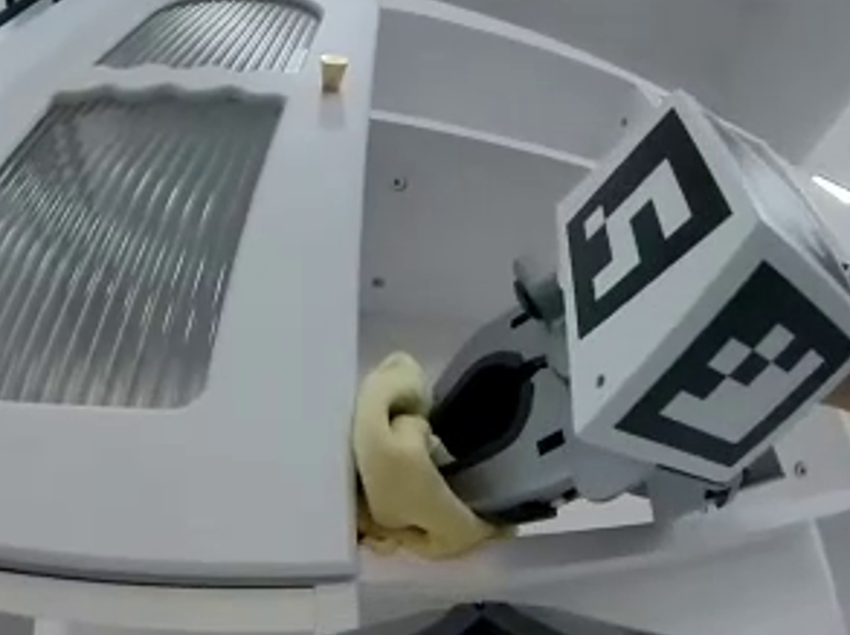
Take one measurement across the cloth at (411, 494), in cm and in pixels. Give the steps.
Actual size ≈ 7.3 cm
Opposite edges: (360, 391), (443, 557)
Size in pixels = √((443 − 360)² + (557 − 391)²) = 186 px
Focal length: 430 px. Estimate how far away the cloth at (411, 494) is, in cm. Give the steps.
Distance = focal length × actual size / size in pixels = 430 × 7.3 / 186 = 16.9 cm
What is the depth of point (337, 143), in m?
0.251
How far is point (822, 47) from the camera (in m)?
2.365
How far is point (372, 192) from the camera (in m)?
0.359
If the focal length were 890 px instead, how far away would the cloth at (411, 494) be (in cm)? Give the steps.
Distance = focal length × actual size / size in pixels = 890 × 7.3 / 186 = 34.9 cm
